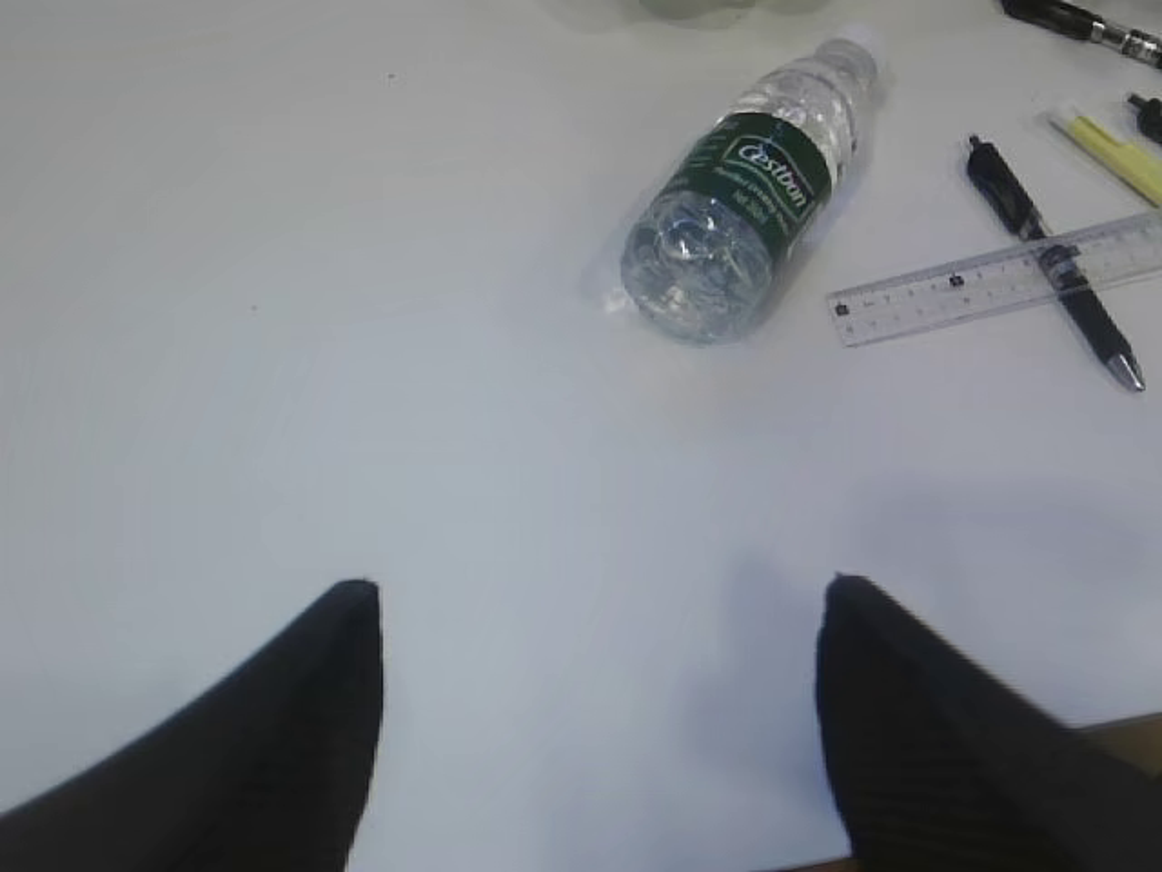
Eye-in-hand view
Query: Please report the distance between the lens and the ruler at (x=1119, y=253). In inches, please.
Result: ~15.4 inches
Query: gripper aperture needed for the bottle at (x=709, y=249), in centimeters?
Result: ~5.7 centimeters
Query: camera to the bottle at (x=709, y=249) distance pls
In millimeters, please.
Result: ~355 millimeters
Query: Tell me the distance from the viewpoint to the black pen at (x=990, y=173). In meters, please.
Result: ~0.420 meters
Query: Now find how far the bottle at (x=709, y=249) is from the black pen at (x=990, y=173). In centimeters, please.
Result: ~16.1 centimeters
